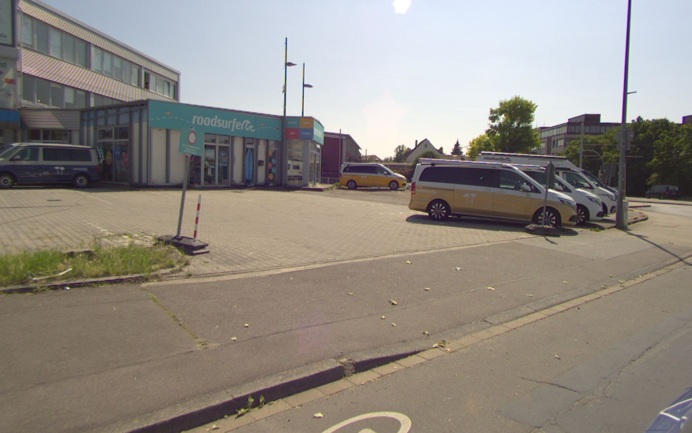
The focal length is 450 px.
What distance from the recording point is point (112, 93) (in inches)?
1378

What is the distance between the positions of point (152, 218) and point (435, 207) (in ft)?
28.8

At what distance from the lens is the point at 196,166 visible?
28189 mm

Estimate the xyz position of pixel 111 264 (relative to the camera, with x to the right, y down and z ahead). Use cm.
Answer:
(-292, 58, 543)

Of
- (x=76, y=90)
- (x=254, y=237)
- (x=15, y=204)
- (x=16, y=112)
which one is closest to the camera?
(x=254, y=237)

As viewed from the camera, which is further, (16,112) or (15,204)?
(16,112)

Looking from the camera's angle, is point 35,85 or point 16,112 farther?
point 35,85

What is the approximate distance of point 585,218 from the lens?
16.0m

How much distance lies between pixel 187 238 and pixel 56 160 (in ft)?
50.2

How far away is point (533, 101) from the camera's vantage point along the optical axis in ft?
220

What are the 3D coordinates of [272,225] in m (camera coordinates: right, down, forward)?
(-1.86, 0.21, 11.31)

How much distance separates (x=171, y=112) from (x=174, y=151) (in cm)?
189

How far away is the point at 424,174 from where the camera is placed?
1504 centimetres

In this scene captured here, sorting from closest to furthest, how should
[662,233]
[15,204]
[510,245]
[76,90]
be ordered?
1. [510,245]
2. [15,204]
3. [662,233]
4. [76,90]

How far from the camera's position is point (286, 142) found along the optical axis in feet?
113

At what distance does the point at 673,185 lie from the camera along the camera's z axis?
6297 cm

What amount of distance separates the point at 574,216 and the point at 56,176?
824 inches

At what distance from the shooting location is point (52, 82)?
28499 millimetres

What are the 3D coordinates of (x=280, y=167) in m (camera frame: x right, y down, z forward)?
(-4.27, -3.10, 28.73)

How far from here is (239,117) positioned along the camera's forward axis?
25.4 metres

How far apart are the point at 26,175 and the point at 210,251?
16.4m

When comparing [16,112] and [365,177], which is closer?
[16,112]

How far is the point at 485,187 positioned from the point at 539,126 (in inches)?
2300
